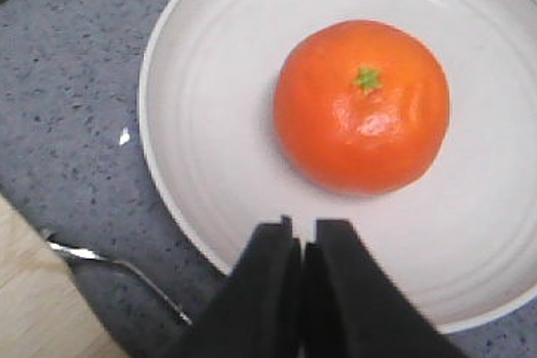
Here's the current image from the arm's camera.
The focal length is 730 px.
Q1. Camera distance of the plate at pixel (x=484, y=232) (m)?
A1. I'd say 0.310 m.

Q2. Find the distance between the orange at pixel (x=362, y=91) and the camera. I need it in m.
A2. It's about 0.272 m away.

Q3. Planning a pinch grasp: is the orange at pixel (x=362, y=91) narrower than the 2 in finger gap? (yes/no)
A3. No

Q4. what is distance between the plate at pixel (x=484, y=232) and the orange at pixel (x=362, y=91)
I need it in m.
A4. Just about 0.089 m.

